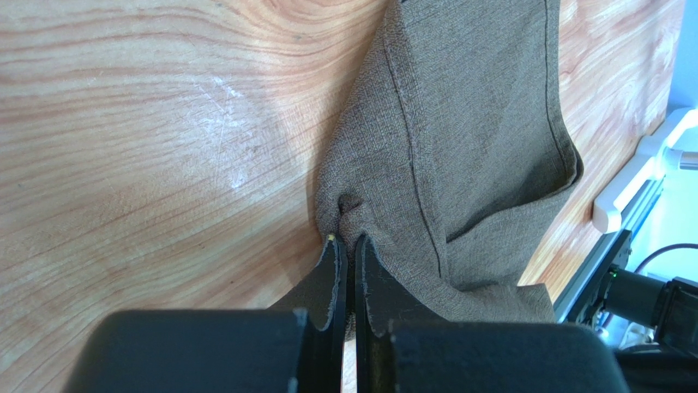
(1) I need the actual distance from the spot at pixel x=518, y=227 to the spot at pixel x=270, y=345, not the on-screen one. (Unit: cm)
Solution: I get 25.5 centimetres.
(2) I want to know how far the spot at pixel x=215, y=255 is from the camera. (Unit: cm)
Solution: Close to 12.6 centimetres.
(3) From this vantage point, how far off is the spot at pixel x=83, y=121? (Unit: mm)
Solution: Looks like 94 millimetres.
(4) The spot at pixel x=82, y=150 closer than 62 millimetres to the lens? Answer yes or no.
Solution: no
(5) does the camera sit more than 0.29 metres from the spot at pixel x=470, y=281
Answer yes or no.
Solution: no
